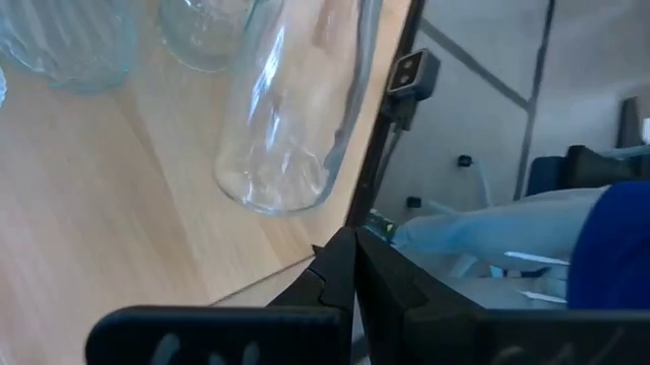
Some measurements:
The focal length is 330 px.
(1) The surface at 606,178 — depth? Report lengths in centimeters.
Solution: 110.6 centimetres.
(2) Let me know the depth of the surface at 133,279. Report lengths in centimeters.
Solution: 22.0 centimetres.
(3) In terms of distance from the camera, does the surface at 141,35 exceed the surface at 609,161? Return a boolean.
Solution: False
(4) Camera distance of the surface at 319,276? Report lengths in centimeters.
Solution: 7.0 centimetres.
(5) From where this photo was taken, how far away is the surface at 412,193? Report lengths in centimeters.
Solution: 146.3 centimetres.
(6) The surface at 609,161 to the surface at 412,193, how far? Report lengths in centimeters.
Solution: 69.5 centimetres.
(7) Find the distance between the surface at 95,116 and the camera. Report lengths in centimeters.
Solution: 21.2 centimetres.
